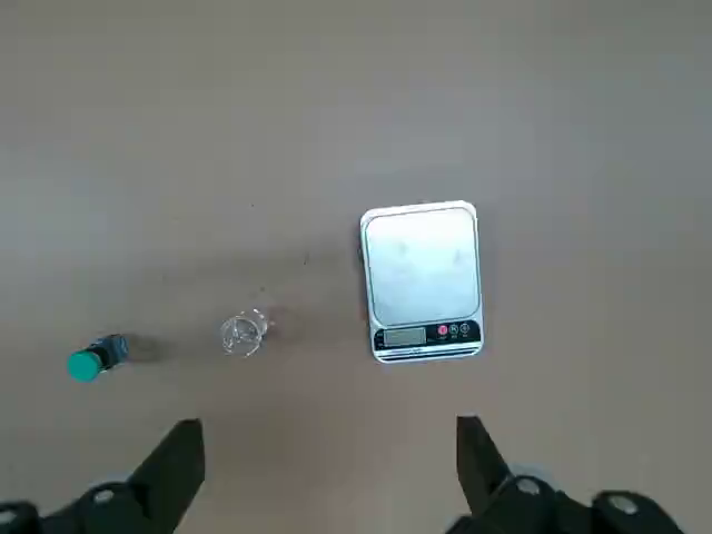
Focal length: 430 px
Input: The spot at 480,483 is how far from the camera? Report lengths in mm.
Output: About 110 mm
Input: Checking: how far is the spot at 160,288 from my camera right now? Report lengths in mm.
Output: About 577 mm
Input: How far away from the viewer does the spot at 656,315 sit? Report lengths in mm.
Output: About 571 mm
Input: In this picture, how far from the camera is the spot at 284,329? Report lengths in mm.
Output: About 582 mm
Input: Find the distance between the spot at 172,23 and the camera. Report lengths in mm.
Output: About 530 mm
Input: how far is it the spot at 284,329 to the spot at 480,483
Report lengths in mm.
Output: About 491 mm
